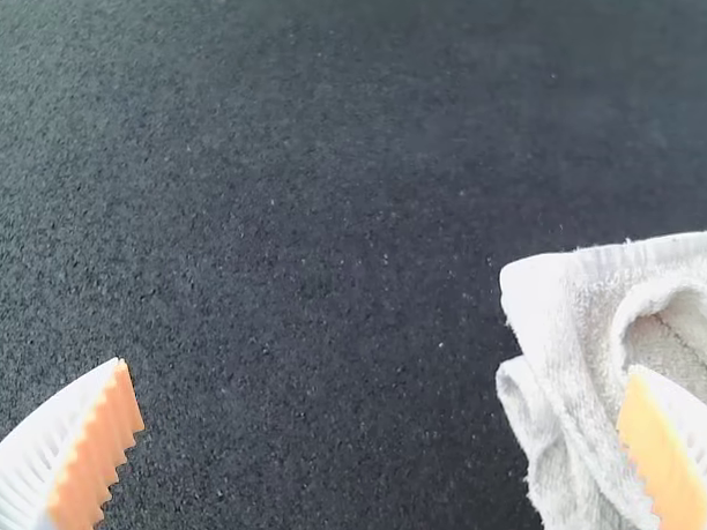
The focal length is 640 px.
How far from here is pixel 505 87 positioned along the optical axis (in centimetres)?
27.6

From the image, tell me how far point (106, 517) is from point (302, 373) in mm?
84

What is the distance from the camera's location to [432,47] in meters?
0.290

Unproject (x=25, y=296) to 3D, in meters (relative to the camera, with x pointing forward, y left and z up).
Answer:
(0.217, 0.129, -0.012)

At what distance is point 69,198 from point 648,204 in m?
0.243

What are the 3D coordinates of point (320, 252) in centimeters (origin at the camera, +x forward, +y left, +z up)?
(22.8, 1.2, 0.5)

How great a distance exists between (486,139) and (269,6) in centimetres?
14.1

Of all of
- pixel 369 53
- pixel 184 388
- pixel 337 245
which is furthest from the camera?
pixel 369 53

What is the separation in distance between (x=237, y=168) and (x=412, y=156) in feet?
0.230

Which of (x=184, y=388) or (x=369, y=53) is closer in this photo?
(x=184, y=388)

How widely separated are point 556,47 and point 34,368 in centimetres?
28.1

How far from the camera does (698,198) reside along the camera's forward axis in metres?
0.245

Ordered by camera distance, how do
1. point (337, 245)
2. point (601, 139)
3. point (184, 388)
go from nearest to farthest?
1. point (184, 388)
2. point (337, 245)
3. point (601, 139)

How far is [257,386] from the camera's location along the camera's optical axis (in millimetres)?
201

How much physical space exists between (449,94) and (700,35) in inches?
7.44

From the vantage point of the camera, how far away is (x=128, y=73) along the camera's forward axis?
282mm

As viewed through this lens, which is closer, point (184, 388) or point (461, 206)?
point (184, 388)

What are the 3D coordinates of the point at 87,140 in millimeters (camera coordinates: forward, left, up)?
(259, 121, 56)

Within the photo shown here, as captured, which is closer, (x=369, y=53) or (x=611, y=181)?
(x=611, y=181)

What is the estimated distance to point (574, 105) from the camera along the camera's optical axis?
27.1 centimetres

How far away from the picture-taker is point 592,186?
0.246 metres

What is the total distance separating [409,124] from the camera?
0.261 m

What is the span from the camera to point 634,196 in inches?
9.60
